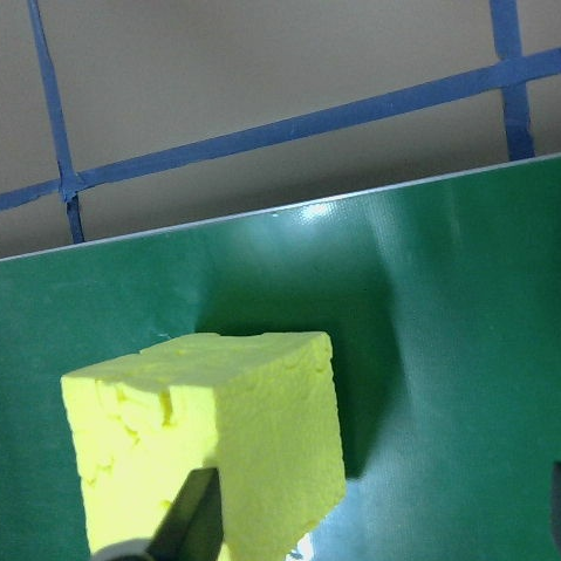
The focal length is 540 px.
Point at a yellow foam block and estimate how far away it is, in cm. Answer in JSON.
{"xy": [243, 406], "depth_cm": 14.8}
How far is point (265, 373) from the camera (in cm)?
15.5
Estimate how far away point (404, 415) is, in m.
0.180
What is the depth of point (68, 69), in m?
0.292
